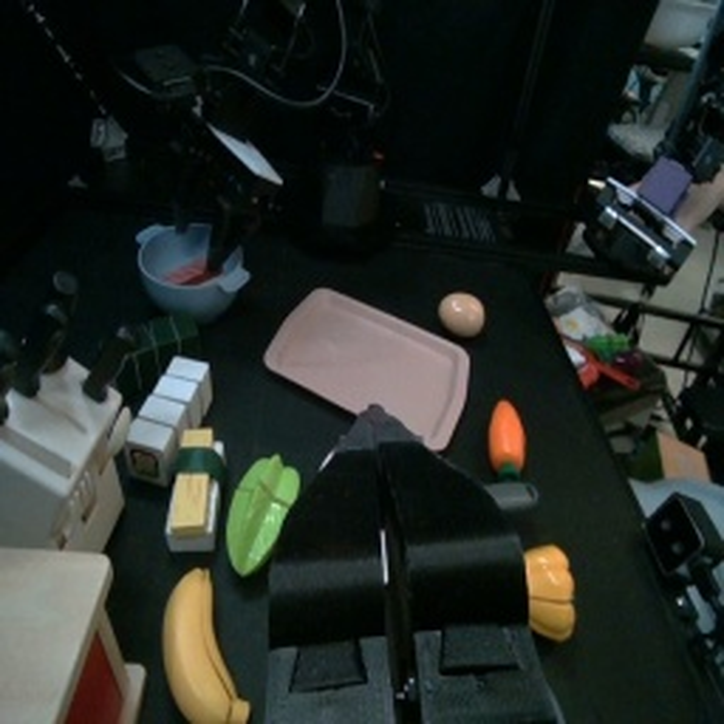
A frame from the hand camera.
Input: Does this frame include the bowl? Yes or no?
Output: Yes
